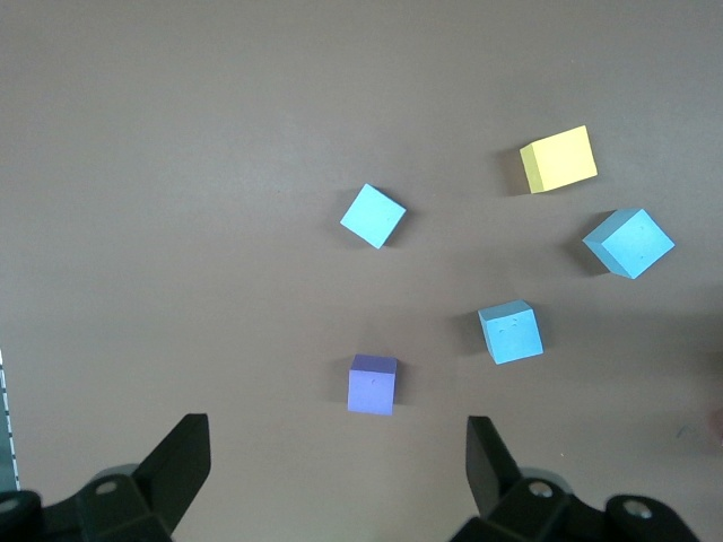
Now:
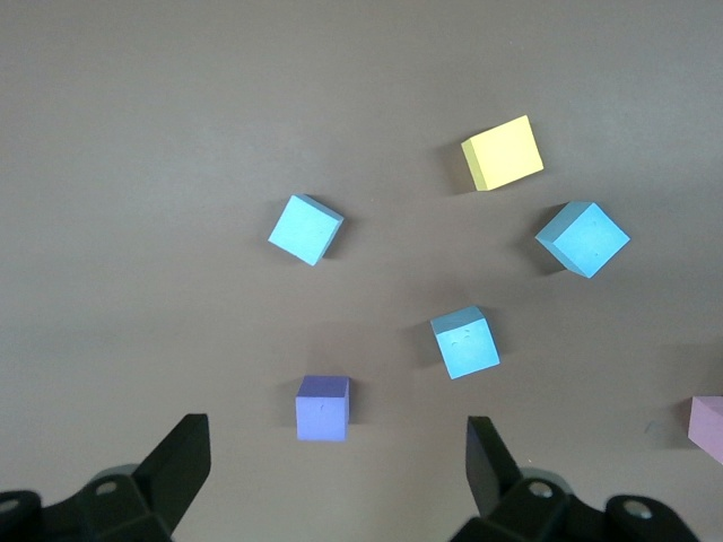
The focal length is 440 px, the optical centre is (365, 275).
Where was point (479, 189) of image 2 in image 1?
[533, 191]
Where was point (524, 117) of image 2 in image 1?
[583, 127]
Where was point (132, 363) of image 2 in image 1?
[199, 329]
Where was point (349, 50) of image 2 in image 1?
[425, 60]
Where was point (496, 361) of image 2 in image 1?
[540, 351]
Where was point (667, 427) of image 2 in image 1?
[700, 434]
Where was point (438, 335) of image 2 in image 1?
[487, 322]
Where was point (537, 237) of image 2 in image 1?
[584, 240]
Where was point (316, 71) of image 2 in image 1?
[394, 77]
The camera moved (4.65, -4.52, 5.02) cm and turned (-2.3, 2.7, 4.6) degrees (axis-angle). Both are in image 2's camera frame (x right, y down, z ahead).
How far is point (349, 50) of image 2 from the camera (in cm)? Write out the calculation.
Same point in image 1: (425, 60)
Lens distortion: small
Without the rotation = (425, 60) rotated by (2.3, -2.7, -4.6) degrees = (387, 35)
Parallax in x = 387 - 349 = 38 px
Pixels from centre = 387 - 365 = 22 px
Depth = (focal length * move right - pixels from centre * move ahead) / parallax = (440 * 4.65 - 22 * 5.02) / 38 = (2046 - 110.44) / 38 = 1935.56 / 38 = 50.9 cm
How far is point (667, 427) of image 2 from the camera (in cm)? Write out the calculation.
Same point in image 1: (700, 434)
Lens distortion: small
Without the rotation = (700, 434) rotated by (2.3, -2.7, -4.6) degrees = (675, 384)
Parallax in y = 384 - 427 = -43 px
Pixels from centre = 384 - 275 = 109 px
Depth = (focal length * move down - pixels from centre * move ahead) / parallax = (440 * (-4.52) - 109 * 5.02) / (-43) = (-1988.8 - 547.18) / (-43) = -2535.98 / (-43) = 59.0 cm
